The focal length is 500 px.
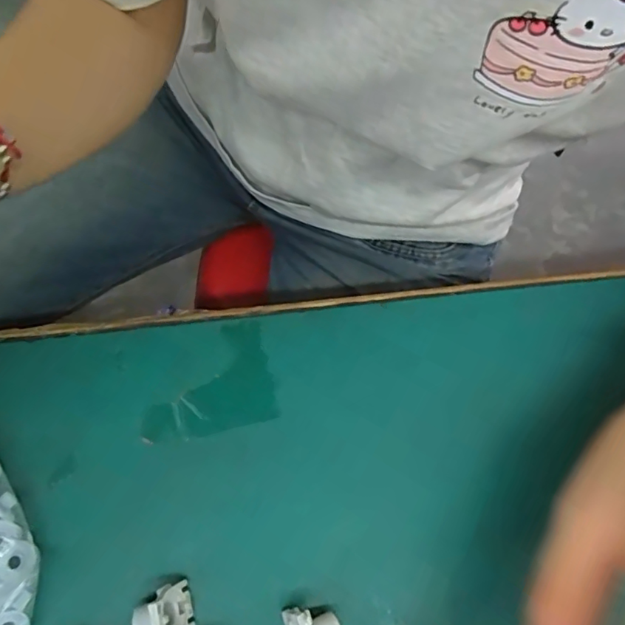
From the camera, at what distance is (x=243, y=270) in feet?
1.754

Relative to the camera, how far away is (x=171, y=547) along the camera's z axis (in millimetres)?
198

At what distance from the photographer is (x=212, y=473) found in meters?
0.207

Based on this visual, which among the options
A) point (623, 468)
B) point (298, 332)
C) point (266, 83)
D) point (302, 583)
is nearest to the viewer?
point (623, 468)

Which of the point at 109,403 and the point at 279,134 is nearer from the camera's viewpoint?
the point at 109,403

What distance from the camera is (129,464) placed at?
0.675ft

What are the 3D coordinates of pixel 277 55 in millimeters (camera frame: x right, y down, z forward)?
(-21, -152, 285)

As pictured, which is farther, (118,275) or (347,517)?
(118,275)

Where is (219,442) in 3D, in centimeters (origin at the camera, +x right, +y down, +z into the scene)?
(-4.0, 5.4, 21.0)

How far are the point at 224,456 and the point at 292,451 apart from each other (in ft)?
0.093

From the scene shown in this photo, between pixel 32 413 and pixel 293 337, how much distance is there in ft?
0.382

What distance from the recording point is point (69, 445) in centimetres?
20.6

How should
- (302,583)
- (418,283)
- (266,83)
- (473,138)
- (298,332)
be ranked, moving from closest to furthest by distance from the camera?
(302,583) < (298,332) < (473,138) < (266,83) < (418,283)

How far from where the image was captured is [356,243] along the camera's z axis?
16.57 inches

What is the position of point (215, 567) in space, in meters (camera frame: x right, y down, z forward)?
(-0.039, 0.098, 0.199)

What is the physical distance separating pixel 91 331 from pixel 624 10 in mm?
248

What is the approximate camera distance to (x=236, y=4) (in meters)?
0.254

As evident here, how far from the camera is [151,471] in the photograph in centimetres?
20.6

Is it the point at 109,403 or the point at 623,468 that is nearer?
the point at 623,468

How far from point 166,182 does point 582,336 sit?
0.349 metres

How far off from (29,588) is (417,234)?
346 mm

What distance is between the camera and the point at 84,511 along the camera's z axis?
19.9 centimetres

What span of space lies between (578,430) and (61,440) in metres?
0.225
